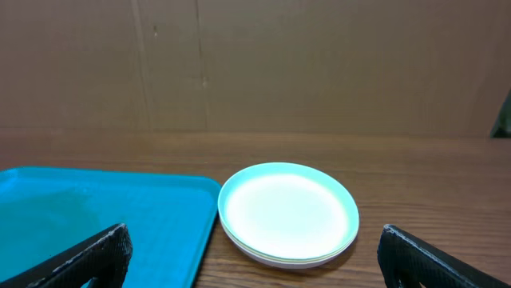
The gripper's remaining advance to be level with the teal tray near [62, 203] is 24.7 centimeters.
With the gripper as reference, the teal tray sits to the left.
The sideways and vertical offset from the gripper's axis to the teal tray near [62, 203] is 29.5 centimeters left and 17.8 centimeters down.
